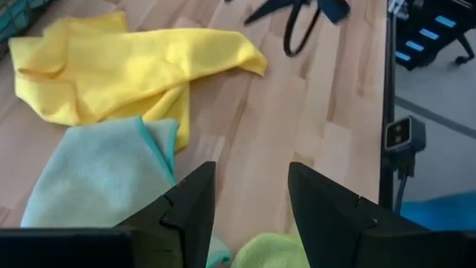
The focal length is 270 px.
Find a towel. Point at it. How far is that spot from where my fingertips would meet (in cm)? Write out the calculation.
Where the fingertips would meet: at (257, 175), depth ≈ 11.0 cm
Towel: at (107, 174), depth ≈ 27.4 cm
Ahead = object depth - fingertip depth = 27.4 - 11.0 = 16.4 cm
Right of the fingertips ≈ -13.7 cm
Down from the fingertips ≈ 2.8 cm
Distance = √(ahead² + right² + down²) = √(16.4² + (-13.7)² + 2.8²) = 21.6 cm
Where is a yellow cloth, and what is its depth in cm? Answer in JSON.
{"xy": [99, 73], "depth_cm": 33.1}
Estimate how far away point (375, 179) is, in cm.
38.0
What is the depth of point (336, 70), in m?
0.45
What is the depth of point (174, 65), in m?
0.35
